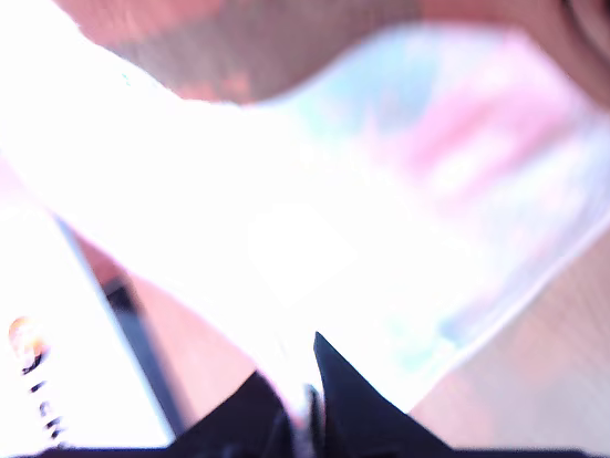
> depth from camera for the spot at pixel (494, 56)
approximately 420 millimeters
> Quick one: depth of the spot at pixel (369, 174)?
approximately 407 millimeters
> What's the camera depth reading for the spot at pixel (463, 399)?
approximately 372 millimeters
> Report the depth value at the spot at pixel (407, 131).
approximately 414 millimeters
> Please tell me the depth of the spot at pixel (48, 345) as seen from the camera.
approximately 417 millimeters
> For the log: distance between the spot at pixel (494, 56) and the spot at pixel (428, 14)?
approximately 66 millimeters
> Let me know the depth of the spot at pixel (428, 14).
approximately 435 millimeters
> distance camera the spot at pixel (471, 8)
approximately 431 millimeters
